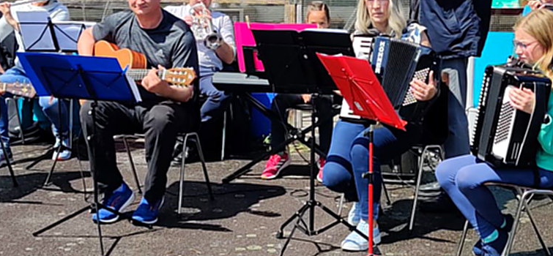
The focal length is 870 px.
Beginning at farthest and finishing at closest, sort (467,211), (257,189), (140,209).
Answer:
(257,189), (140,209), (467,211)

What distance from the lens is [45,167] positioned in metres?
7.15

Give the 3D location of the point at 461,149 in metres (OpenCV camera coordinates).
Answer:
(1.06, 0.12, 4.90)

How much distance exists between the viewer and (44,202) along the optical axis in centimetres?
600

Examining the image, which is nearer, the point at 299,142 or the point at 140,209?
the point at 140,209

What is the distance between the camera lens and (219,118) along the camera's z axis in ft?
23.7

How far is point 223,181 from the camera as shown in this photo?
6.51m

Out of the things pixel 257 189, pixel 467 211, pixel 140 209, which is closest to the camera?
pixel 467 211

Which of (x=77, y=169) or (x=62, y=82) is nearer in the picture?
(x=62, y=82)

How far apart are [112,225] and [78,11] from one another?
3.71 m

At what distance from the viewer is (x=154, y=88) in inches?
205

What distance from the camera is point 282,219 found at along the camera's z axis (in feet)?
18.0

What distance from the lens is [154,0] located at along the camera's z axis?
541cm

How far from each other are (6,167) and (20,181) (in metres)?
0.62

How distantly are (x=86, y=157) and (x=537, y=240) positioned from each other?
11.7 feet

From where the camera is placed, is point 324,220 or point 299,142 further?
point 299,142

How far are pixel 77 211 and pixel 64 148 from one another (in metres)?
1.85

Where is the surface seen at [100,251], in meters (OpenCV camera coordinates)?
(-0.95, 0.67, 4.86)

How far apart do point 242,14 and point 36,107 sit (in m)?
2.06

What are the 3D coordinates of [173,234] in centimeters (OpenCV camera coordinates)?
(-60, 62, 518)

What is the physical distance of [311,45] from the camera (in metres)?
4.50

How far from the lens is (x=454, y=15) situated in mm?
4857

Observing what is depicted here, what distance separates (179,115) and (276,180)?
1.46m
